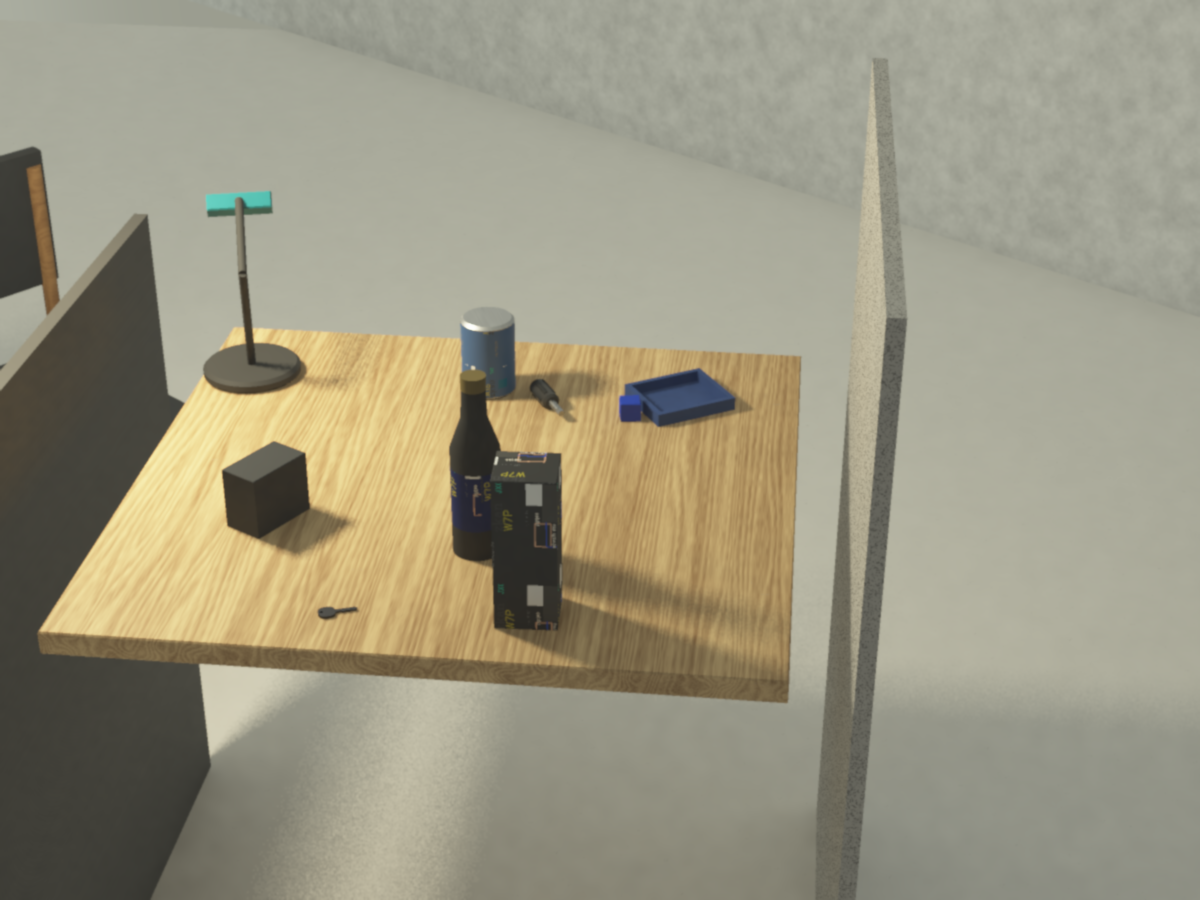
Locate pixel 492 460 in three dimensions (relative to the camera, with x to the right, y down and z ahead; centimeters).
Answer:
(-12.4, 1.2, 223.5)

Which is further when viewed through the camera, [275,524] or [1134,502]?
[1134,502]

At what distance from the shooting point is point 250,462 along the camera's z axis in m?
2.335

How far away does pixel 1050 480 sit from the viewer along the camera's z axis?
163.42 inches

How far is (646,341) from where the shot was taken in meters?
4.746

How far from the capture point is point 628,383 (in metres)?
2.662

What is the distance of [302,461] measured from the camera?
2.357 metres

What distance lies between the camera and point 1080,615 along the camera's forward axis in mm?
3694

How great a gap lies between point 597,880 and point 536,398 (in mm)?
841

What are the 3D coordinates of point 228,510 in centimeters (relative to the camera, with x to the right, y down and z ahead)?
(-44.9, 7.3, 234.4)

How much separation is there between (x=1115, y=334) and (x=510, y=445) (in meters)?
2.663

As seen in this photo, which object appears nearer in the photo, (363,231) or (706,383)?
(706,383)

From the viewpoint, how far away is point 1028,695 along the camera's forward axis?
11.374ft

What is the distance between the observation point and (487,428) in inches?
87.67

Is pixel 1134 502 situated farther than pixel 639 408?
Yes

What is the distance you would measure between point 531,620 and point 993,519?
6.731 ft

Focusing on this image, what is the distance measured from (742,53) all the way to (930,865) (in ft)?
10.205
